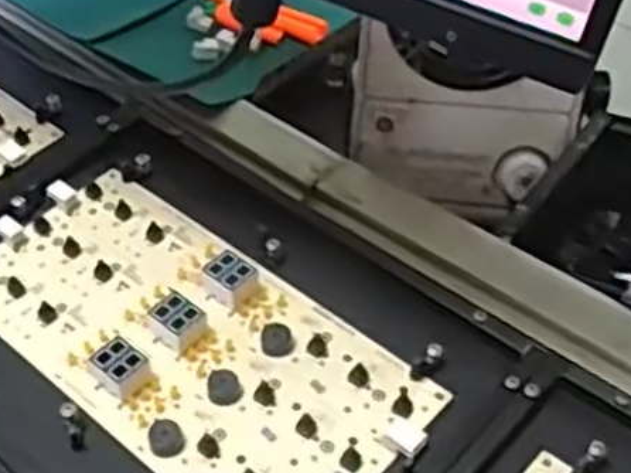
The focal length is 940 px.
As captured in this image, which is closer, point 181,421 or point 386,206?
point 181,421

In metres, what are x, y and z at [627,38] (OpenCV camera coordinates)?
(0.656, -0.417, 2.080)

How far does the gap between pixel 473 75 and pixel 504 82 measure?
0.065 feet

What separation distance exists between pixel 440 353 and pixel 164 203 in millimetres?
194

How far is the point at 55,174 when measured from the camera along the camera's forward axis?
1.893ft

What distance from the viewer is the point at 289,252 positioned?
0.539m

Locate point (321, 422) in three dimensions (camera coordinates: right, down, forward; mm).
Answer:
(3, 92, 464)

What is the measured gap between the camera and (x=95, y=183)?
578mm

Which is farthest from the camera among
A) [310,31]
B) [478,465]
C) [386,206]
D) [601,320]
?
[310,31]

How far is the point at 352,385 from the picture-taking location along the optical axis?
480 mm

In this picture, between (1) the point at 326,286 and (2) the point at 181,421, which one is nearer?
(2) the point at 181,421

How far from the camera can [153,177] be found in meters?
0.584

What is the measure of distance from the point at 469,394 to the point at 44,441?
0.211 metres

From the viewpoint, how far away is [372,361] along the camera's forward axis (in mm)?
491

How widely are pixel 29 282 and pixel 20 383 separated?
71 millimetres

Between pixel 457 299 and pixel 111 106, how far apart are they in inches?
10.23

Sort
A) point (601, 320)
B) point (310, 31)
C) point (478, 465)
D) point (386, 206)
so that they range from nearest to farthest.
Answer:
point (478, 465), point (601, 320), point (386, 206), point (310, 31)

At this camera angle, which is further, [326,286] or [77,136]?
[77,136]

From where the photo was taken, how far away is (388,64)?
608 mm

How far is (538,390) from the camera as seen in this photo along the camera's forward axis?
0.471 m

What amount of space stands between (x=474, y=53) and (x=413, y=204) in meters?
0.114

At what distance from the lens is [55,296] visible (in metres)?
0.516

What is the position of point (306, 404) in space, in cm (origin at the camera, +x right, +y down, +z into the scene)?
(-0.5, 8.4, 47.2)
